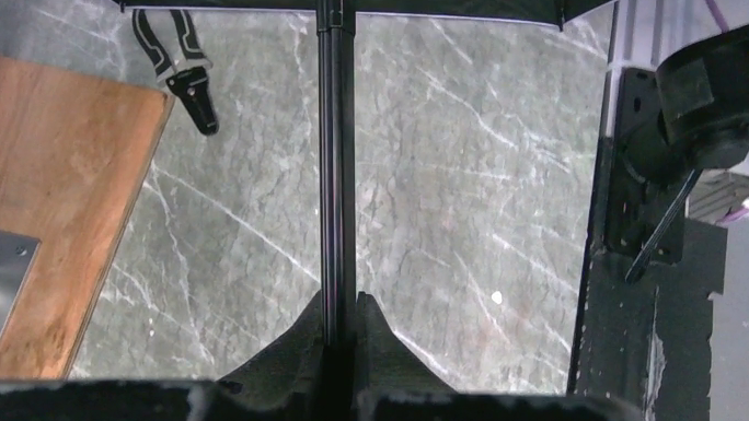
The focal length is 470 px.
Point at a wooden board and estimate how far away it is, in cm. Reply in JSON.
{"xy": [33, 142], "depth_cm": 44.1}
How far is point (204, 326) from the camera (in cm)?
41.3
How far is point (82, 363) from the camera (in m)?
0.402
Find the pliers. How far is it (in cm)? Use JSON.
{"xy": [187, 80], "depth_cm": 46.8}
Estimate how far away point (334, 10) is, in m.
0.100
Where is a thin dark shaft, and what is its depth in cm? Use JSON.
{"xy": [336, 13], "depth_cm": 10.0}
